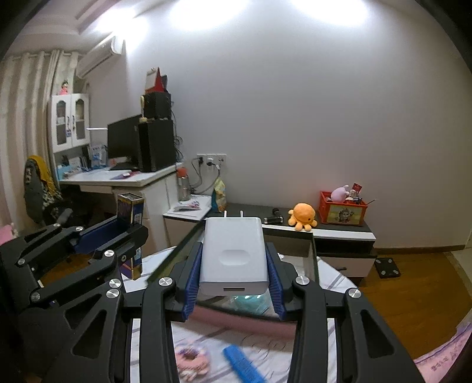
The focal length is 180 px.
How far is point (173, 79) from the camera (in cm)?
120.2
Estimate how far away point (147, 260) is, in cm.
37.8
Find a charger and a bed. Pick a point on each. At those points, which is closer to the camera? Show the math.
Charger: at (234, 253), depth ~ 10.5 cm
Bed: at (206, 338), depth ~ 21.3 cm
Compare the depths: 10.5 < 21.3
Answer: charger
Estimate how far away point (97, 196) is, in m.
1.984
